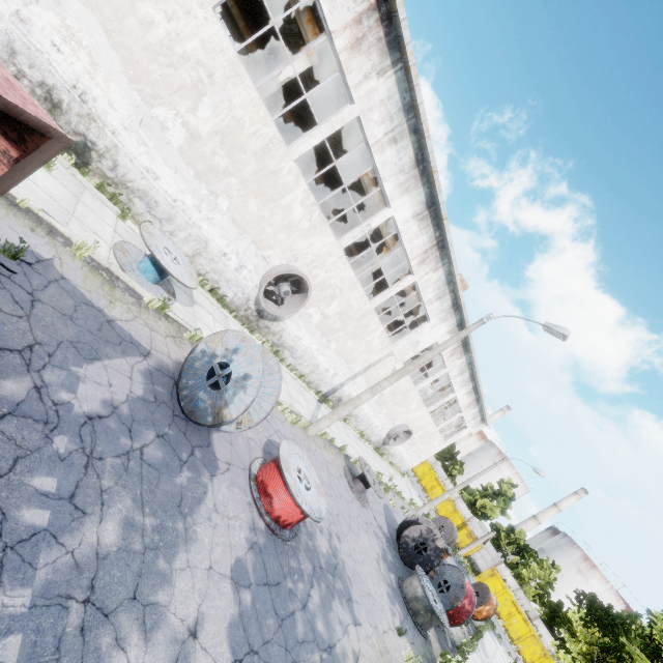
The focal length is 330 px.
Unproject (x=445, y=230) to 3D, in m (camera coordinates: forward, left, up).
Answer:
(14.98, -5.17, 4.57)

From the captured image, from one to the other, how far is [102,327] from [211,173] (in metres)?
6.57

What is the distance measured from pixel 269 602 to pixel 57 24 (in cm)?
1300

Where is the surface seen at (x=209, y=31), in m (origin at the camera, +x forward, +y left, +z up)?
(8.50, 3.12, 7.69)

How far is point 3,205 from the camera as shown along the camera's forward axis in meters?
5.83

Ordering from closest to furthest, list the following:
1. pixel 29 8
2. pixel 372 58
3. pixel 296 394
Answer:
pixel 29 8, pixel 372 58, pixel 296 394

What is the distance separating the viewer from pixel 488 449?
3083 inches

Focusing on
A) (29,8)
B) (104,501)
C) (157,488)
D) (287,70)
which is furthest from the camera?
(287,70)

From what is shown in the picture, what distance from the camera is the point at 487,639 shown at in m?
22.8

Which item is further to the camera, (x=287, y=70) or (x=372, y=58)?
(x=287, y=70)

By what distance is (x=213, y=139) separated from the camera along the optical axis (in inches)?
393

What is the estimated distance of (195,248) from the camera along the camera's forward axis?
1181cm

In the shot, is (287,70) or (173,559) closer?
(173,559)

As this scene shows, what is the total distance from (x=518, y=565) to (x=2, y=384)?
2330 inches

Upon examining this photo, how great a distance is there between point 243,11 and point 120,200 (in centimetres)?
2052

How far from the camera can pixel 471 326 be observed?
44.3ft

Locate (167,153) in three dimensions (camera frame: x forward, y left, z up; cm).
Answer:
(979, 485, 525)

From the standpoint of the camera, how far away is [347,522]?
11.8 metres

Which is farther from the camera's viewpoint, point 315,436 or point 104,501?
point 315,436

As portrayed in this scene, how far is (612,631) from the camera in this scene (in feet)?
43.5

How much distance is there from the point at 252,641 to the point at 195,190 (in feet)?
37.1

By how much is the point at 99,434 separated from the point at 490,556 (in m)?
53.4

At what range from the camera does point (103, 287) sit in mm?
7031
